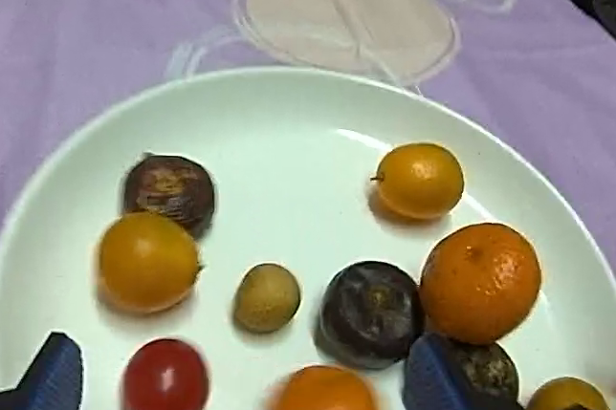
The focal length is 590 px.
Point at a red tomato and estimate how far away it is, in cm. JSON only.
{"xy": [164, 385], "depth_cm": 17.6}
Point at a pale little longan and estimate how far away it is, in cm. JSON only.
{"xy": [267, 299], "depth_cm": 20.9}
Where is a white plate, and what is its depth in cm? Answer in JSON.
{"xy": [578, 242], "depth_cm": 23.9}
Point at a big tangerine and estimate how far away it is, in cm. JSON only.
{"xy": [479, 282], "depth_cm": 18.5}
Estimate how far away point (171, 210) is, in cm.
22.7
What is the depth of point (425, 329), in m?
0.210
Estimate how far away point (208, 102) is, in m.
0.271
